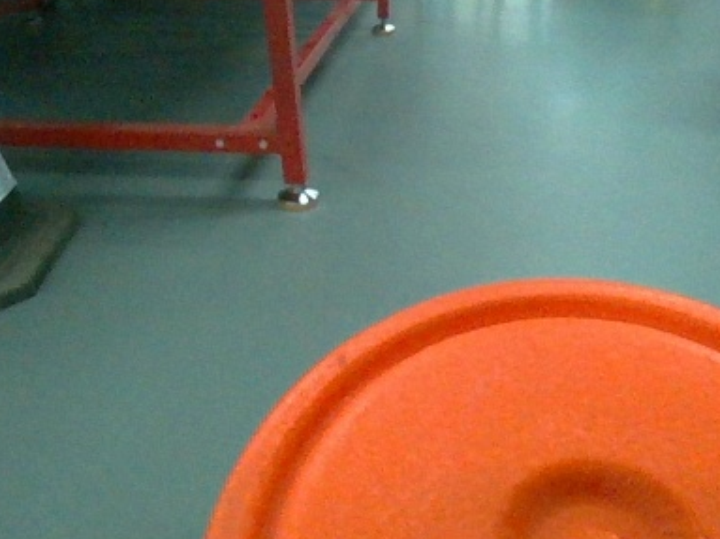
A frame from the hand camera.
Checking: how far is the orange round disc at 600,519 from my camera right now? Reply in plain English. From the viewpoint of this photo, the orange round disc at 600,519 is 9.4 cm away.
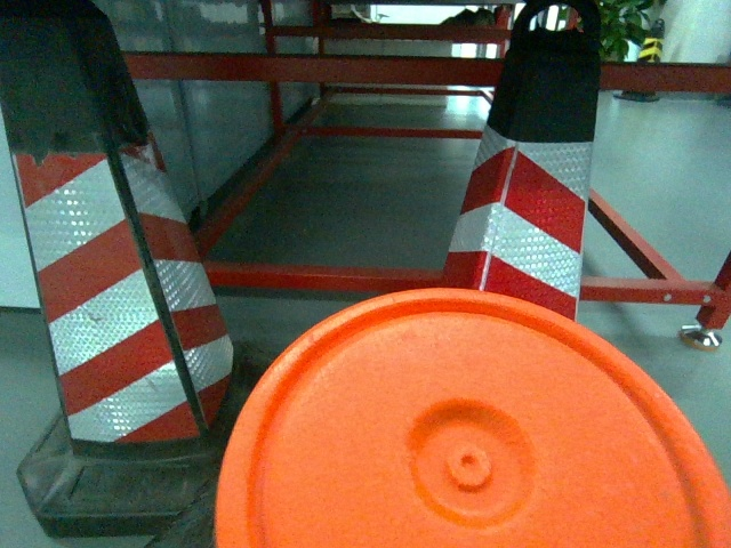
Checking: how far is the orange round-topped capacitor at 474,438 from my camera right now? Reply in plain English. From the viewpoint of this photo, the orange round-topped capacitor at 474,438 is 10.2 cm away.
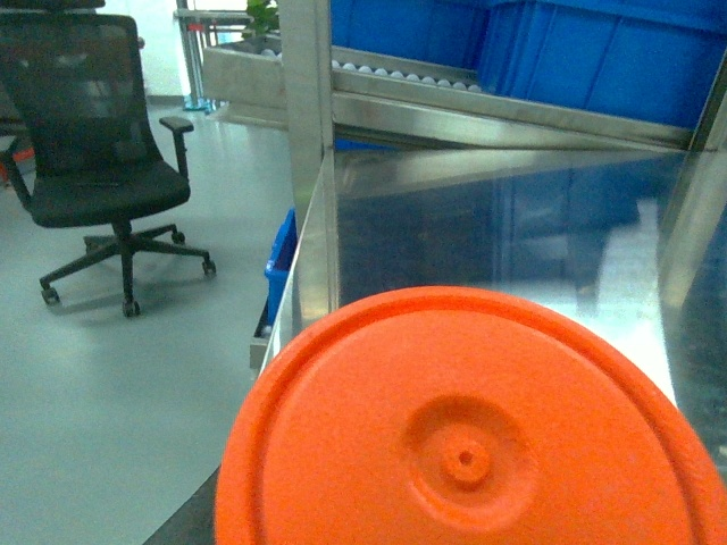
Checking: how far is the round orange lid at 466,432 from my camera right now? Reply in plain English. From the viewpoint of this photo, the round orange lid at 466,432 is 7.5 cm away.
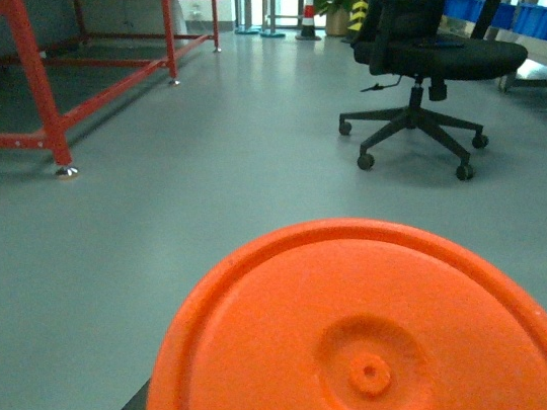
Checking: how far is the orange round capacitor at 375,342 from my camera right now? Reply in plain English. From the viewpoint of this photo, the orange round capacitor at 375,342 is 9.7 cm away.
